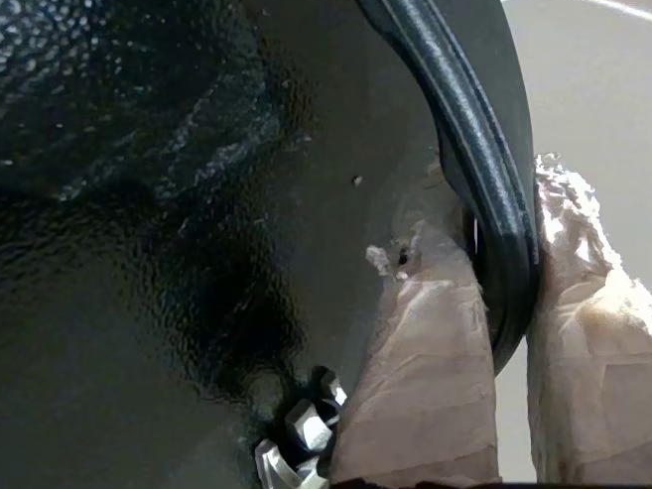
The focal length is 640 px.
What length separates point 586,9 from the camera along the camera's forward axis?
40.9cm

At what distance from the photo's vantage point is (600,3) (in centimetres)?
40.3

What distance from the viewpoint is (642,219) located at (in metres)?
0.390

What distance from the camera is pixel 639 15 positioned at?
396 mm

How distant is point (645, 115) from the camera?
391 mm
